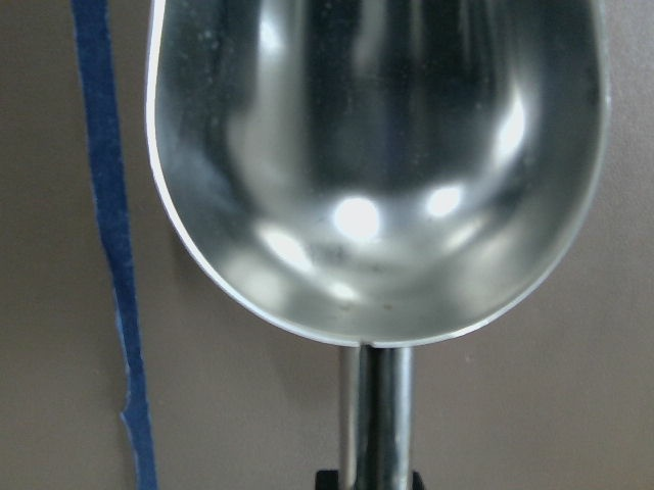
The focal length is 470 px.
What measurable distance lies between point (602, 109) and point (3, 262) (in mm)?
186

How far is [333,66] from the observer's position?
12.9cm

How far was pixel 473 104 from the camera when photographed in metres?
0.129

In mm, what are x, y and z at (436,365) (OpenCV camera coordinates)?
(41, 46, 179)

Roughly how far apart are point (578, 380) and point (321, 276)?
5.17 inches

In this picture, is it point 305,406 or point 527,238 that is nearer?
point 527,238

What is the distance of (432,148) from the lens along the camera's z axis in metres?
0.129

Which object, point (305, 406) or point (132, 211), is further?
point (305, 406)

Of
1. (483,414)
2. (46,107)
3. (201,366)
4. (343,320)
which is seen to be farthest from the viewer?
(483,414)

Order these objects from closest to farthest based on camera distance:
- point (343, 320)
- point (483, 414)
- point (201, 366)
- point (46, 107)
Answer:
point (343, 320) → point (46, 107) → point (201, 366) → point (483, 414)

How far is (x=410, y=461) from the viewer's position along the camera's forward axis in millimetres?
111

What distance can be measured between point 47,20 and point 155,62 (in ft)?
0.148

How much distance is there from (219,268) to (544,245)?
85 millimetres

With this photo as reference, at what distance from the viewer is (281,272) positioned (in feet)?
0.393

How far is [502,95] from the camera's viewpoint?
12.8 cm

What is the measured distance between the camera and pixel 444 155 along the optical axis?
0.129 m

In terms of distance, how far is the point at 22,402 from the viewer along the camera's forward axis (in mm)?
161

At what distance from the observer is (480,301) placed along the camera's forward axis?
0.120 m

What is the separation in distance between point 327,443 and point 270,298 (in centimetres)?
9.4

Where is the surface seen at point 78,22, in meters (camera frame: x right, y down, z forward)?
(-0.071, -0.063, 0.134)

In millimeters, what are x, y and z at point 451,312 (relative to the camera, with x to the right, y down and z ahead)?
(30, 17, 117)

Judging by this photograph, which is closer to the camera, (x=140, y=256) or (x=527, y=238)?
(x=527, y=238)

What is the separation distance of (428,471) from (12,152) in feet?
0.613
